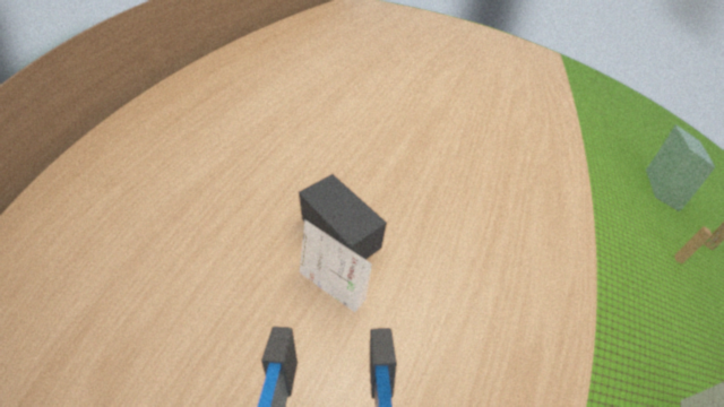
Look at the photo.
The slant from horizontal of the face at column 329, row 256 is 76 degrees.
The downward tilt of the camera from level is 48 degrees.
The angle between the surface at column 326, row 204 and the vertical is 90 degrees.
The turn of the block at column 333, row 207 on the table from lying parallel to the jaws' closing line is 50 degrees.
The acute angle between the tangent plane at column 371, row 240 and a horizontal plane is 89 degrees.
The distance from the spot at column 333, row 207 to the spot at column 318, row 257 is 5 cm.
